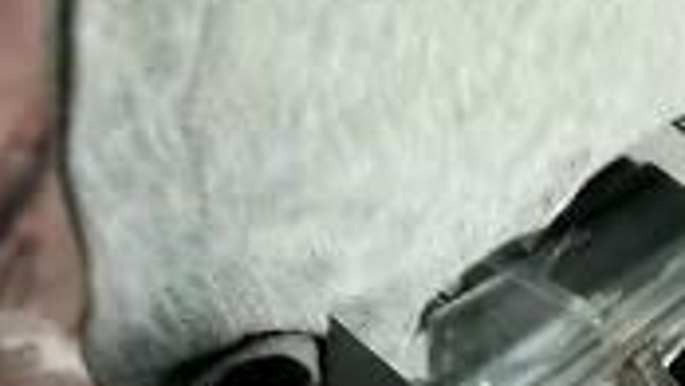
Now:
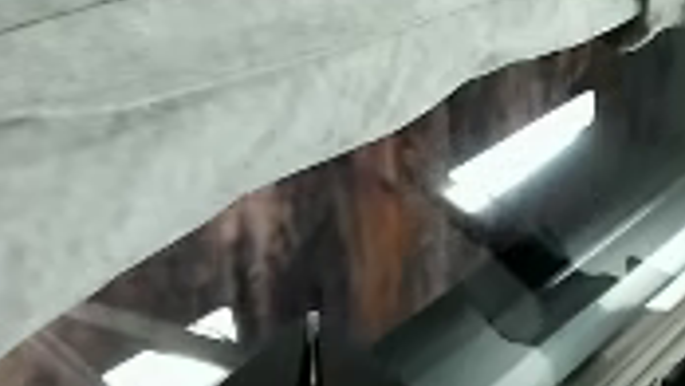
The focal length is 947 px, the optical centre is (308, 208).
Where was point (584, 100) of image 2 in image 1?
out of view
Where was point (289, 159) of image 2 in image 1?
out of view
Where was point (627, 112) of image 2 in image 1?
out of view
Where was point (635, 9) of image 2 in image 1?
out of view
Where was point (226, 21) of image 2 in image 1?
out of view
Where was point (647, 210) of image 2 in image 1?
out of view
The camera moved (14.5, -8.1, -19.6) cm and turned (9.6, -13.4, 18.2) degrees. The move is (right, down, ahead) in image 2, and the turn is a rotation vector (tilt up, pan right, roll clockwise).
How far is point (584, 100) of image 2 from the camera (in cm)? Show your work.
Match in image 1: out of view, so can't triangulate
Depth by eye ≈ 55.3 cm
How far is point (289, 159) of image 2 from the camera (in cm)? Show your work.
Match in image 1: out of view, so can't triangulate
Depth by eye ≈ 40.3 cm
